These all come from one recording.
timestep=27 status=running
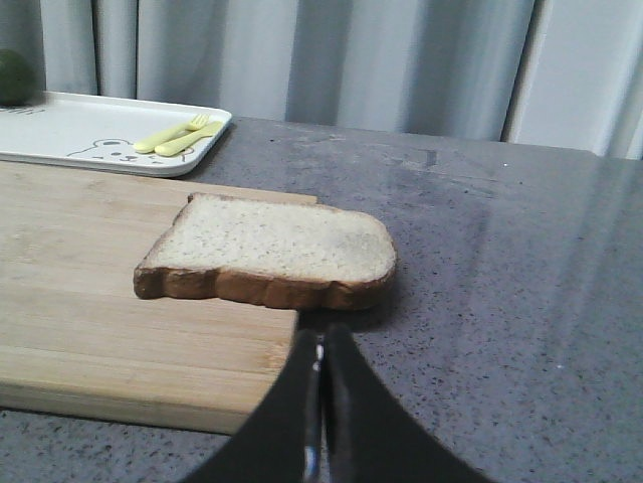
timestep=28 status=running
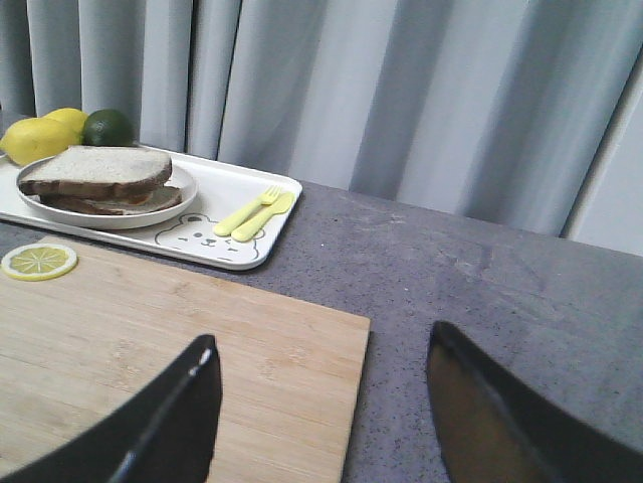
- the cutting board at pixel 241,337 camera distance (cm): 40.0
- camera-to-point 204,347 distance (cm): 10.3
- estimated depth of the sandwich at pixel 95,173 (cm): 54.0
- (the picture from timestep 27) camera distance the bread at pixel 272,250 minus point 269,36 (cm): -43.0
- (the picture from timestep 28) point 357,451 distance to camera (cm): 34.1
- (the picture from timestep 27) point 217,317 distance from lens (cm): 24.8
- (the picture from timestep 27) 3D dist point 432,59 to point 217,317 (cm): 58.3
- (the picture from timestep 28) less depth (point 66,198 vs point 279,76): point 66,198
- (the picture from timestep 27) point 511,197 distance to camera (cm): 50.3
